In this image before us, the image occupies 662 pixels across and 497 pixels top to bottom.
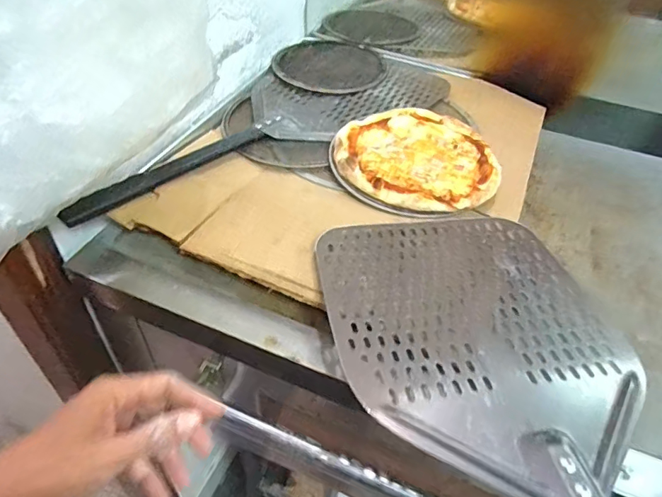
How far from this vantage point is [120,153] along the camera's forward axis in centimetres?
45.0

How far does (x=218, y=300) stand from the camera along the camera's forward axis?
22.30 inches

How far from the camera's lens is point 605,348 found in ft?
1.57

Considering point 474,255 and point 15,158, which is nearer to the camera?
point 15,158

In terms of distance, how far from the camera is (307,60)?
920mm

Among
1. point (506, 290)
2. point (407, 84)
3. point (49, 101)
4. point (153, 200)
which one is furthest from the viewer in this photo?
point (407, 84)

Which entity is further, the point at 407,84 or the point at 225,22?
the point at 407,84

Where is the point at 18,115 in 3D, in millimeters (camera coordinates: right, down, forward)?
(-240, -103, 368)

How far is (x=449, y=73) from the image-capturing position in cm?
90.1

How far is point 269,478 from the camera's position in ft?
3.48

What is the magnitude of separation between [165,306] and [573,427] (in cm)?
43.5

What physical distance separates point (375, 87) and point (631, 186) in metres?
0.45

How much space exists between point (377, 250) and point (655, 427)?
0.34m

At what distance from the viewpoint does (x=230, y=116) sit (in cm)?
80.1

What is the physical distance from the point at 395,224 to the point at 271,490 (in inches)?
29.41

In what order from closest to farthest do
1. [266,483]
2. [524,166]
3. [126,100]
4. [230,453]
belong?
[126,100]
[524,166]
[266,483]
[230,453]

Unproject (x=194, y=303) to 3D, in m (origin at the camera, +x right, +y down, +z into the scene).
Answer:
(-0.160, 0.064, 0.562)

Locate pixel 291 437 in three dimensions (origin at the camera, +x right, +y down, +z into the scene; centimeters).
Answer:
(-4.4, 21.4, 54.1)

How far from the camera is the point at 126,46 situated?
1.344 feet

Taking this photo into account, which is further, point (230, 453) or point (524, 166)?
point (230, 453)

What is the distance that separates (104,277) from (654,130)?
99.9cm

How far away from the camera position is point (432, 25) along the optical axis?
3.480 feet

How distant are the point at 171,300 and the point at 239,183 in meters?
0.20
